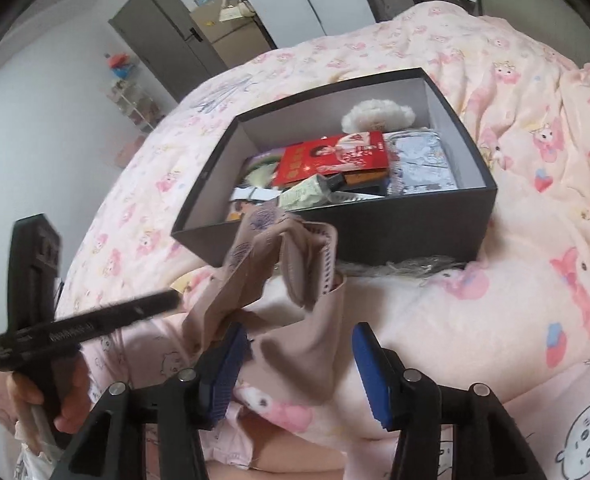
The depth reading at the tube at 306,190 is 22.3 cm.
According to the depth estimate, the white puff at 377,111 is 28.0 cm from the camera.
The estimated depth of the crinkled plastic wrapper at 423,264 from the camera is 19.2 cm.
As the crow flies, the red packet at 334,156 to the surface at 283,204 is 10.0 cm.
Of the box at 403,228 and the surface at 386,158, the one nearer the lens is the box at 403,228.
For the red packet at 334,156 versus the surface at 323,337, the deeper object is the red packet at 334,156.
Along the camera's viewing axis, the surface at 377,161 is 25.2 cm out.
